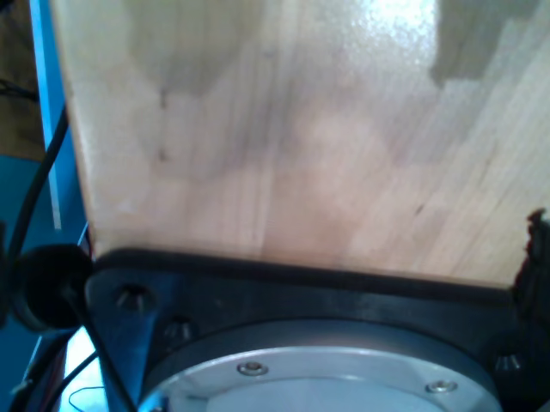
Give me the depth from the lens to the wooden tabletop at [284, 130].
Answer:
11.1cm
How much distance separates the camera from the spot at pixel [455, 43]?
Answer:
9.7cm
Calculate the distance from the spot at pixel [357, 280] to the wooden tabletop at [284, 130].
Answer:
5.2cm
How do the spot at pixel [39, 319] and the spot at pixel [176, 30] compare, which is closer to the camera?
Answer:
The spot at pixel [176, 30]
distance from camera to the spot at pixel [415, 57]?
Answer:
9.9cm
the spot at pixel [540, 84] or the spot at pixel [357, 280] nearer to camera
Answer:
The spot at pixel [540, 84]
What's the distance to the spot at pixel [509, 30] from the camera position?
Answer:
9.5cm
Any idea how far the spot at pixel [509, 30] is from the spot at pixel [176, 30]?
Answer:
6.0cm
